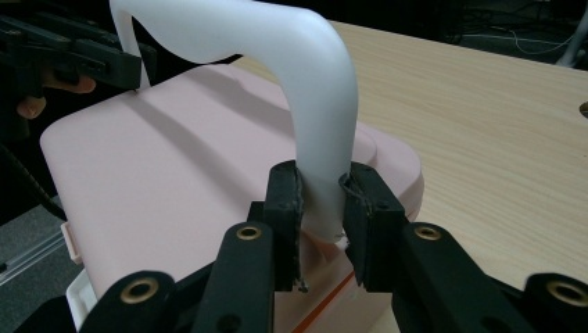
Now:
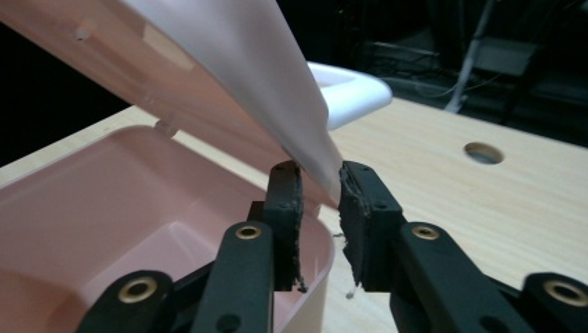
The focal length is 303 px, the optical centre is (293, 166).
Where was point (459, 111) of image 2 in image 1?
[574, 66]
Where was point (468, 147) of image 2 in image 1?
[583, 108]
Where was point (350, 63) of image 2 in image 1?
[433, 20]
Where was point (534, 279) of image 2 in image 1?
on the gripper
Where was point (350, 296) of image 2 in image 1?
hidden
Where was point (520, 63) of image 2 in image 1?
out of view
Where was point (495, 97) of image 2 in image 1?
out of view
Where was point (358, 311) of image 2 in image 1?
hidden
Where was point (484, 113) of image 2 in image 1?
out of view
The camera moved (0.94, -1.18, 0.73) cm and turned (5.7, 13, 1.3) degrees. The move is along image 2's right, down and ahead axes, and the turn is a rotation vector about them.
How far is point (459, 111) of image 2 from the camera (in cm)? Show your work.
Same point in image 1: (574, 66)
Lens distortion: small
Without the rotation = (574, 66) rotated by (-5.7, -13, -1.3) degrees = (460, 106)
Shift in y = 106 - 111 = -5 px, too small to triangulate
Depth ≈ 165.5 cm
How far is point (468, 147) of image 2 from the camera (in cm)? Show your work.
Same point in image 1: (583, 108)
Lens distortion: small
Without the rotation = (583, 108) rotated by (-5.7, -13, -1.3) degrees = (470, 141)
Shift in y = 141 - 147 = -6 px, too small to triangulate
Depth ≈ 43.5 cm
